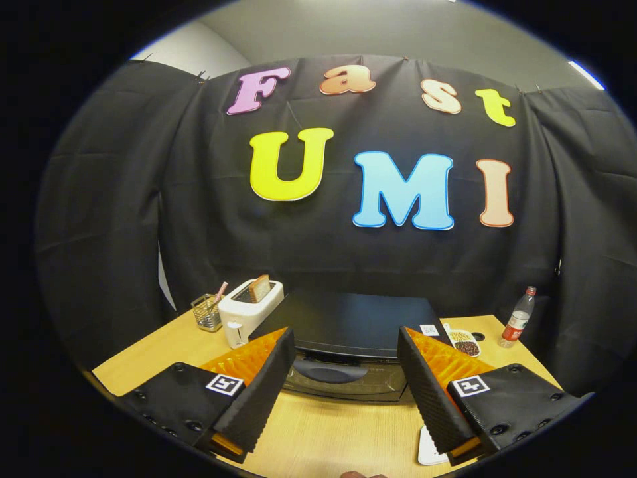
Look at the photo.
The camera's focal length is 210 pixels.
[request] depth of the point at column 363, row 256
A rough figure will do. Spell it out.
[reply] seventy centimetres
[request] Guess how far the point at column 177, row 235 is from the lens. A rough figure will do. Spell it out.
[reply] eighty-four centimetres
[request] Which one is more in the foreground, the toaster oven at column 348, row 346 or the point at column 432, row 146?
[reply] the toaster oven at column 348, row 346
